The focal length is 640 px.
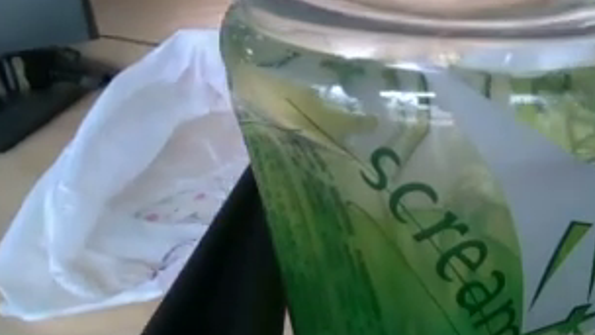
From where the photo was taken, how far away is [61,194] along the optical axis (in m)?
0.55

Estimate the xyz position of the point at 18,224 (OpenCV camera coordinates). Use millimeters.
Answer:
(-215, 45, 544)

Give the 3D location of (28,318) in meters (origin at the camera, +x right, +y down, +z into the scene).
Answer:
(-0.175, 0.101, 0.456)

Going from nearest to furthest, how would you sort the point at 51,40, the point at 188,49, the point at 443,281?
1. the point at 443,281
2. the point at 188,49
3. the point at 51,40

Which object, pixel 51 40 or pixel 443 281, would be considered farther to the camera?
pixel 51 40

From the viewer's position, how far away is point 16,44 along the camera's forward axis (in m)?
0.83

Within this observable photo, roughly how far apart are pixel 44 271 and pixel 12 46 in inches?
16.88

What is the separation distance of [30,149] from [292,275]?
79.9cm

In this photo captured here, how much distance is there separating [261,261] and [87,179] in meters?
0.51

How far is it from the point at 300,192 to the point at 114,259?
45.9 cm

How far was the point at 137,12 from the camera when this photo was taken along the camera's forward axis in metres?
0.94

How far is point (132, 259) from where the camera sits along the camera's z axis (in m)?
0.52

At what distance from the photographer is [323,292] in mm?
90

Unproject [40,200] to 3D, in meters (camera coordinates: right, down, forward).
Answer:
(-0.201, 0.027, 0.550)

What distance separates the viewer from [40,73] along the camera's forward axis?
102.8 cm

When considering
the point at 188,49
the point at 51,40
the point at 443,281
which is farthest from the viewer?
the point at 51,40

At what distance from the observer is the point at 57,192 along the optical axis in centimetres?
55.3

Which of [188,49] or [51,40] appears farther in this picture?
[51,40]

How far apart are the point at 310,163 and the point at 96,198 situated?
528 mm

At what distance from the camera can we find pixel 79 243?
1.742ft

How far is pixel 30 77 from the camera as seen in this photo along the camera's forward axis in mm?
1020

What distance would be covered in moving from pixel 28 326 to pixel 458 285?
1.560 feet
